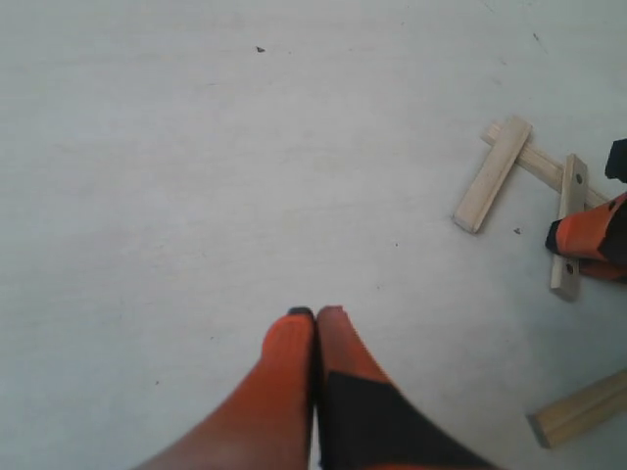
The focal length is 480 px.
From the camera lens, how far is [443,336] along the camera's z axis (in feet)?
0.927

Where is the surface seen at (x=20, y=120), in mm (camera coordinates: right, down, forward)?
(-162, -51, 270)

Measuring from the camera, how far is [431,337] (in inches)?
11.02

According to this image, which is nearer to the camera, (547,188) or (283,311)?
(283,311)

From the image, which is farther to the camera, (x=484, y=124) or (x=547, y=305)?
(x=484, y=124)

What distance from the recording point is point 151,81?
307 millimetres

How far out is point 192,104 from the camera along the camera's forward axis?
0.308 metres

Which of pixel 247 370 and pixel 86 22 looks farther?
pixel 86 22

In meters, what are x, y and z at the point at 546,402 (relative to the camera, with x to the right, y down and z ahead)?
(0.135, 0.110, 0.281)

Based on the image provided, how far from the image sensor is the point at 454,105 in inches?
14.80

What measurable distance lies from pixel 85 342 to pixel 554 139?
360 mm

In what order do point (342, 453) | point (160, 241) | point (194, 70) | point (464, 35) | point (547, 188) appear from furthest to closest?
point (464, 35)
point (547, 188)
point (194, 70)
point (160, 241)
point (342, 453)

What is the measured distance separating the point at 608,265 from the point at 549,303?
4.8cm

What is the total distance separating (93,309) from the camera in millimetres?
237

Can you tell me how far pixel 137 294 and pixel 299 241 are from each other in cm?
9.3

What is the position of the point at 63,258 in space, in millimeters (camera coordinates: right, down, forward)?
(-125, 23, 243)

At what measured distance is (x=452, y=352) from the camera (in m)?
0.279

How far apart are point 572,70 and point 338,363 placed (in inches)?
17.63

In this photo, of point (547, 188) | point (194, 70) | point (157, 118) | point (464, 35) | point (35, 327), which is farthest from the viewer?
point (464, 35)

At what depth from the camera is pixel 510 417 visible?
0.890 feet

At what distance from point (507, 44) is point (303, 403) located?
433mm

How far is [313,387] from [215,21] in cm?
30.9

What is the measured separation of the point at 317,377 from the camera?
10.2 centimetres
